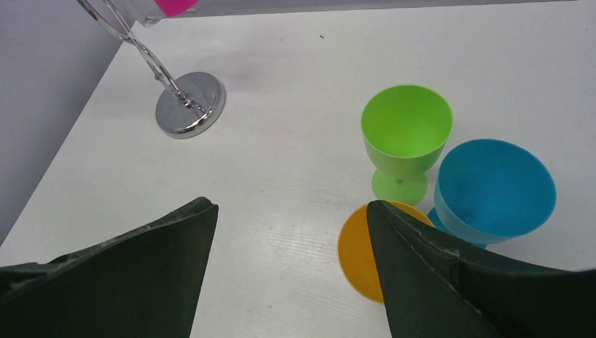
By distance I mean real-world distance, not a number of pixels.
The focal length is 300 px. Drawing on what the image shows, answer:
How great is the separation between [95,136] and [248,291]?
1.603 ft

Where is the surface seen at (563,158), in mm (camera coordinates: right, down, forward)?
(345, -11, 386)

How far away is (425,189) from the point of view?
0.413 m

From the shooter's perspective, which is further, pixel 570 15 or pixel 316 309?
pixel 570 15

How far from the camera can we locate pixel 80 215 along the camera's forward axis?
1.852ft

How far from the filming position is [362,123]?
0.297m

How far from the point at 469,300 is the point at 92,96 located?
848 mm

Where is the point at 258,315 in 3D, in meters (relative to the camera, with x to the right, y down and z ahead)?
(-0.049, 0.199, 0.406)

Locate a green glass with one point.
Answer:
(406, 129)

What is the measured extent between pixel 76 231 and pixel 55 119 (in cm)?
31.0

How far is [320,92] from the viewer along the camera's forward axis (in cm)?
53.3

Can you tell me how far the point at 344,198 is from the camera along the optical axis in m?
0.442

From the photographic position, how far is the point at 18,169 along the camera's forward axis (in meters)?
0.642

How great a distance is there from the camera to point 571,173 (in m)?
0.376

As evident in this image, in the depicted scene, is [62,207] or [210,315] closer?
[210,315]

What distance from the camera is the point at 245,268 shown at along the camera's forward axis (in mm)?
438

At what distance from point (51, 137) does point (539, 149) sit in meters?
0.935

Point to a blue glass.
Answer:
(492, 191)

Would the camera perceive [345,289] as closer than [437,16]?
Yes

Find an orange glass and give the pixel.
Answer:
[355,246]
